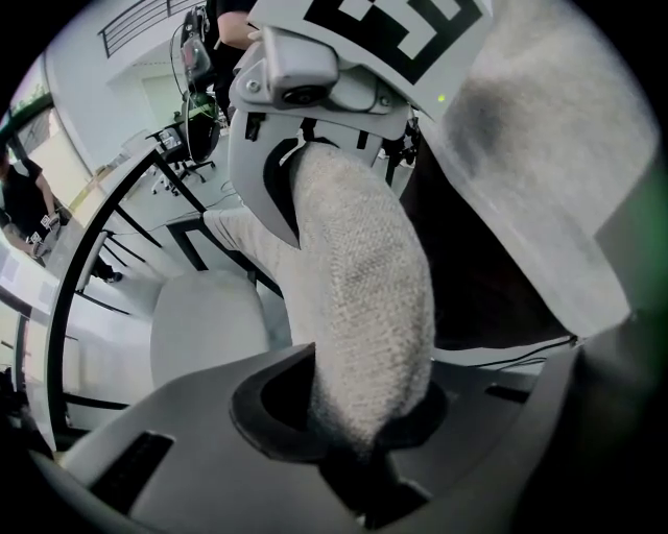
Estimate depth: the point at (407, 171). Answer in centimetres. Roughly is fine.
Depth: 172 cm.
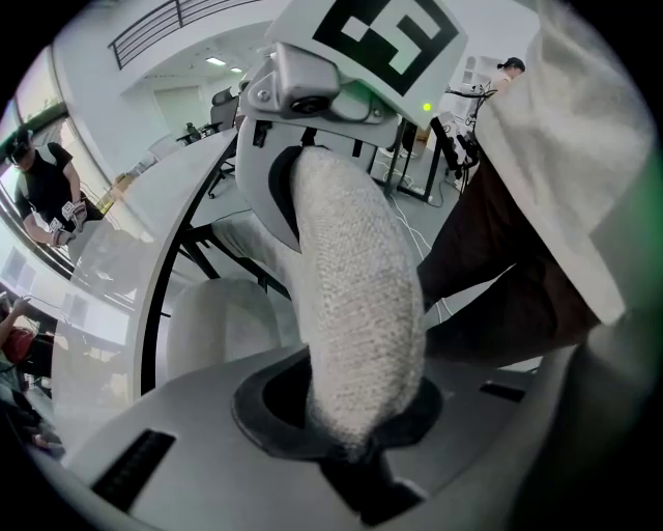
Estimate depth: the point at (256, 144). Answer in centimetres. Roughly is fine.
Depth: 12 cm.
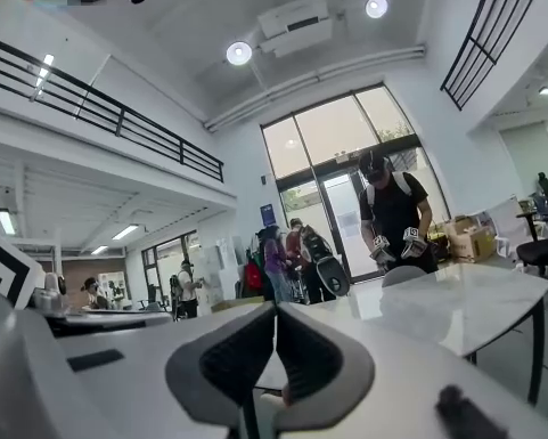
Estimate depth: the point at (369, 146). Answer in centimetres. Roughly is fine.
Depth: 349 cm.
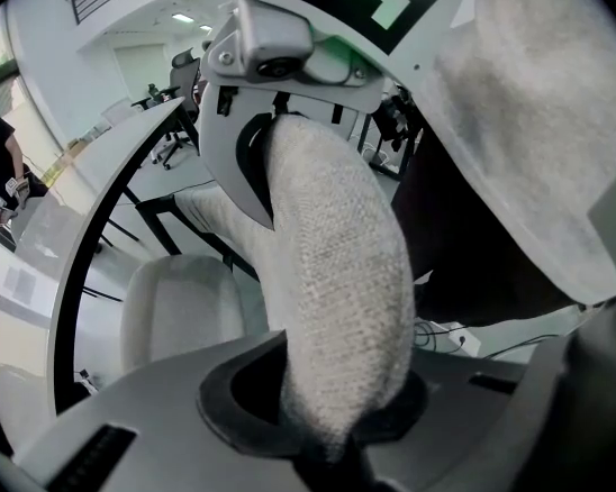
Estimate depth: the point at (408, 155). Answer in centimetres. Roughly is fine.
Depth: 109 cm.
